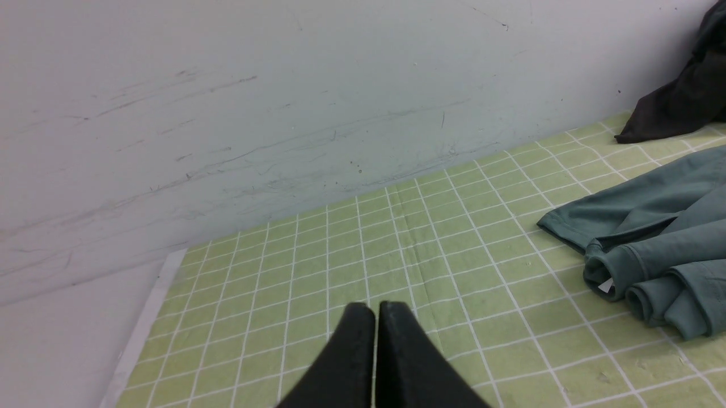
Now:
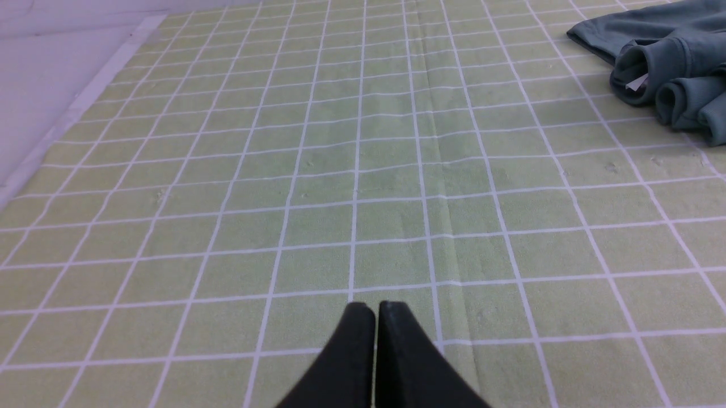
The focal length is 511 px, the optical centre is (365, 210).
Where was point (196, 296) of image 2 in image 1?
out of view
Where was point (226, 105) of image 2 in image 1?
[254, 349]
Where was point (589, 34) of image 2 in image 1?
[557, 225]
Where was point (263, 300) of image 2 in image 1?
out of view
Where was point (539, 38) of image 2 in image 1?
[514, 232]
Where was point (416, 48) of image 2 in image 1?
[410, 257]
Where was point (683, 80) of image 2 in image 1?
[642, 285]
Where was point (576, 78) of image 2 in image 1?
[554, 275]
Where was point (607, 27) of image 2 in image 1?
[570, 215]
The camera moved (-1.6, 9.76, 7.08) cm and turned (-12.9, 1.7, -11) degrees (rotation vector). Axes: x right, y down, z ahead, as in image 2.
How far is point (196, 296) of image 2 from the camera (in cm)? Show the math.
Same point in image 1: out of view, so can't triangulate
Depth by eye ≈ 30.5 cm
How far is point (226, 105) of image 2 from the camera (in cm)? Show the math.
Same point in image 1: (254, 349)
Lens distortion: small
Corrected for the turn = (254, 349) rotated by (12.9, -1.7, 11) degrees = (228, 208)
Shift in y = 208 - 105 = 103 px
Pixels from centre = 208 - 210 = -2 px
Depth = (focal length · move down - pixels from centre · move ahead) / shift = (511 · 9.76 - (-2) · 7.08) / 103 = (4987.36 - (-14.16)) / 103 = 5001.52 / 103 = 48.6 cm
